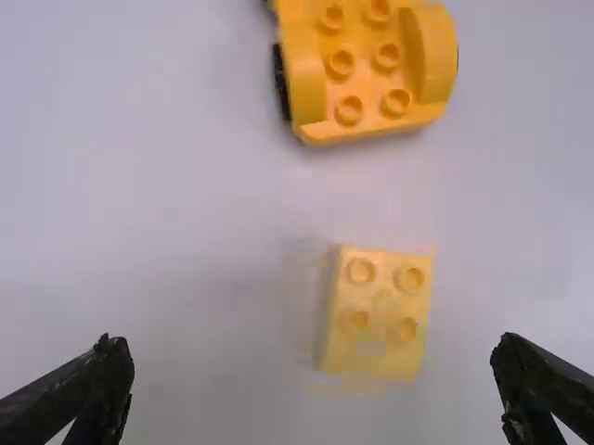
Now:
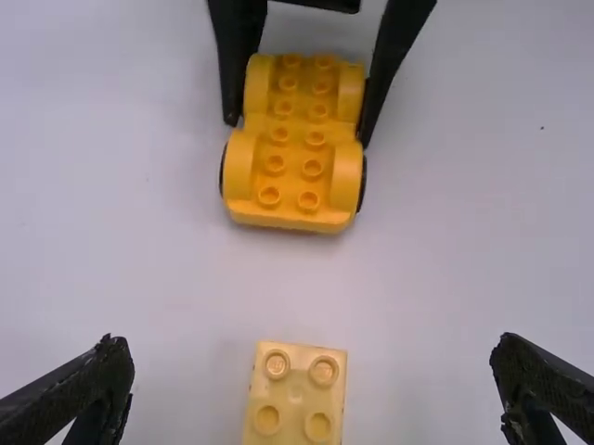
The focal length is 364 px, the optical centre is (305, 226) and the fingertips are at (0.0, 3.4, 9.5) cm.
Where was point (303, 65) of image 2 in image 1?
out of view
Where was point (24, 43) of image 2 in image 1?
out of view
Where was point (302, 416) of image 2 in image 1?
[388, 321]
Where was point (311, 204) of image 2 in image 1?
[401, 105]
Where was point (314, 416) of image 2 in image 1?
[400, 321]
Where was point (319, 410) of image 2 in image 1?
[406, 315]
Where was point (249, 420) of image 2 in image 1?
[335, 324]
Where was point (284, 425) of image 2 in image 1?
[371, 329]
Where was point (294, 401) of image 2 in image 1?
[380, 307]
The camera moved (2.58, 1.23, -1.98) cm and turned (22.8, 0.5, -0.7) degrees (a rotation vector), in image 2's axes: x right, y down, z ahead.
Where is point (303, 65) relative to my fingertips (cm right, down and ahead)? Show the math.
Match in image 1: out of view, so can't triangulate
Estimated depth: about 18.3 cm
Right of the camera = (x - centre x) * depth / focal length = (303 - 305) * 18.3 / 364 = -0.1 cm
Down from the camera = (y - centre y) * depth / focal length = (65 - 226) * 18.3 / 364 = -8.1 cm
Offset = (right, down, depth) - fingertips = (-0.1, -8.1, 18.3) - (0.0, 3.4, 9.5) = (-0.1, -11.5, 8.8) cm
Between the fingers? no
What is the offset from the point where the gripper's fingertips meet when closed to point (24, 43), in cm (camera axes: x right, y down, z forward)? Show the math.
Match in image 1: out of view, so can't triangulate
Estimated depth: about 21.0 cm
Right of the camera: about -16.4 cm
Down from the camera: about -10.7 cm
Offset = (right, down, depth) - fingertips = (-16.4, -10.7, 21.0) - (0.0, 3.4, 9.5) = (-16.4, -14.1, 11.5) cm
Between the fingers? no
